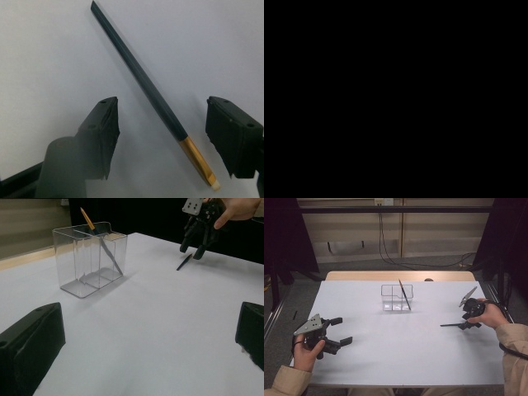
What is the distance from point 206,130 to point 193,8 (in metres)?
0.081

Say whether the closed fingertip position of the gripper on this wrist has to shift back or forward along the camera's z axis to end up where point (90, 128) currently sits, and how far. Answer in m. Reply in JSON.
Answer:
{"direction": "back", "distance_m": 0.043}

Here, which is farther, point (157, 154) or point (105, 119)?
point (157, 154)

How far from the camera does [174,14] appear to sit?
11.8 cm

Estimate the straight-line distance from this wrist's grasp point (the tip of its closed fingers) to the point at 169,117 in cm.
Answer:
0.9

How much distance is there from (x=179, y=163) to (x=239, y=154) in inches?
2.30

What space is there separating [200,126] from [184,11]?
0.257 feet

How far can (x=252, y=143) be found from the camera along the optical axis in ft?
0.208

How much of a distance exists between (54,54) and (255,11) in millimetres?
139

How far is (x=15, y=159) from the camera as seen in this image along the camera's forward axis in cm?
13.0

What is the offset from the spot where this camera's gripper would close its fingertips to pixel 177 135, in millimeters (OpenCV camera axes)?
(11, 17, 3)

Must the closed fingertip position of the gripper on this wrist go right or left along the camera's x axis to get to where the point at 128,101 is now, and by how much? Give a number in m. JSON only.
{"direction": "left", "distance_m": 0.021}

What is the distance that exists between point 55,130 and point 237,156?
0.365 feet

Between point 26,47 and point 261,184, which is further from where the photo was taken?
point 26,47

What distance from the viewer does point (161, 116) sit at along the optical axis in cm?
11.8

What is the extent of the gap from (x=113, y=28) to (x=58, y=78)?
5.1 centimetres

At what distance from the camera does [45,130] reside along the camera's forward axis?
0.420 ft

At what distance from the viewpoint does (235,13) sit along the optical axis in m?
0.114

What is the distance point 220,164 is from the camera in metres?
0.117

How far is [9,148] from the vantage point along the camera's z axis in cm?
13.1

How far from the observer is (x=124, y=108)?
122 millimetres

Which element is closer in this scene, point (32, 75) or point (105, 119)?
point (105, 119)

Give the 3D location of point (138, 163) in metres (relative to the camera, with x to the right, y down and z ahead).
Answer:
(0.004, 0.044, 0.122)

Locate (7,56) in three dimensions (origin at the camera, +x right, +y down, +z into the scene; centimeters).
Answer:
(-8.4, -2.9, 12.9)

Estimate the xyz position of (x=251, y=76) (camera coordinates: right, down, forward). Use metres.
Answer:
(0.080, -0.015, 0.113)
